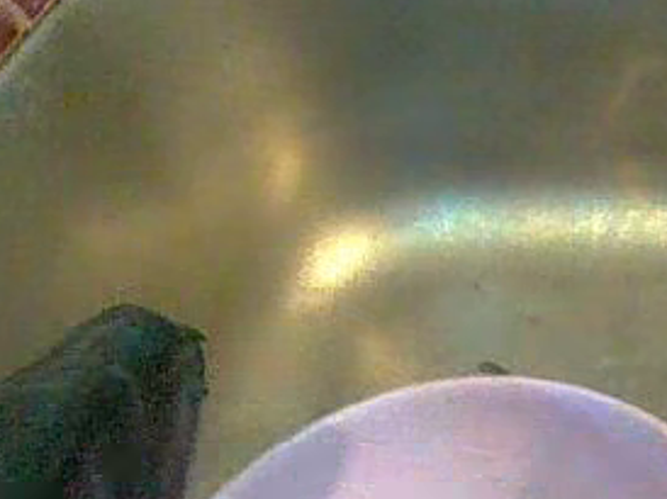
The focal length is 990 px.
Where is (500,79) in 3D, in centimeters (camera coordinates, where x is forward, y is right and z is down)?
(29.0, 5.0, -5.1)

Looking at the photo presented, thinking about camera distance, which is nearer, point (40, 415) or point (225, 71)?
point (40, 415)

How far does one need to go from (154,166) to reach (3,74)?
49 mm

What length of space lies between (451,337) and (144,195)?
103 mm

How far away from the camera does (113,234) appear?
10.62 inches

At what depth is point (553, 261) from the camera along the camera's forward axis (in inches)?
12.10

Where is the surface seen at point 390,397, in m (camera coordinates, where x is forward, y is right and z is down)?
(0.217, 0.013, 0.033)

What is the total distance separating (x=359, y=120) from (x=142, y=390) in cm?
22.5

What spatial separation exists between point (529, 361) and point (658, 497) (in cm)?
11.8

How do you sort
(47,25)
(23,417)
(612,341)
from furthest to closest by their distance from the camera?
(612,341), (47,25), (23,417)

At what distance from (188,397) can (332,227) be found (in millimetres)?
221

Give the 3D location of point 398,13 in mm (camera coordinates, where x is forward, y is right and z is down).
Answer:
(282, 19, -68)

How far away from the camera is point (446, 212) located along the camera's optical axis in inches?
12.35

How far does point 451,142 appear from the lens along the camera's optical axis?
30.5 cm

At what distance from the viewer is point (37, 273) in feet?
0.81

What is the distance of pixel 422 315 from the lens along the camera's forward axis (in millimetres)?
311

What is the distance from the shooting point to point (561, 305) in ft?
0.99

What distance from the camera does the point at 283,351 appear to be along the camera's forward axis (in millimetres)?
307

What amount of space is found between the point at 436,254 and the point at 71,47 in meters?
0.13

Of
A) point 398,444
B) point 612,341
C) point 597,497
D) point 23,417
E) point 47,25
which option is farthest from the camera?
point 612,341

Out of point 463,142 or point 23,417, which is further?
point 463,142

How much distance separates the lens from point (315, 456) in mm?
220

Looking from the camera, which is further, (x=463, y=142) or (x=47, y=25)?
(x=463, y=142)
